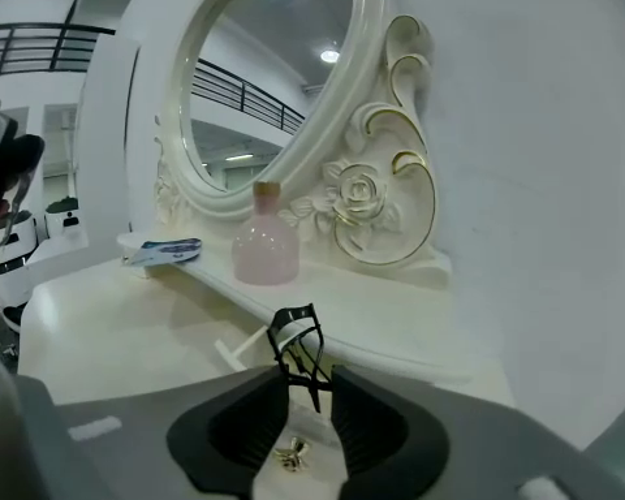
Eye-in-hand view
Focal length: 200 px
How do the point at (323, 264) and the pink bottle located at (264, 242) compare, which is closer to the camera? It looks like the pink bottle located at (264, 242) is nearer.
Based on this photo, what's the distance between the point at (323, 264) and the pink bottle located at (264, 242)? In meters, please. Best guess: 0.098 meters.
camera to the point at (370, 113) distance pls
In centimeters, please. About 19.2 centimeters from the camera.
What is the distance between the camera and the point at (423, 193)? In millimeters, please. 190 millimeters or so.
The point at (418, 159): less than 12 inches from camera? Yep.
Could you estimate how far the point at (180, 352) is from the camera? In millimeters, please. The depth is 199 millimeters.
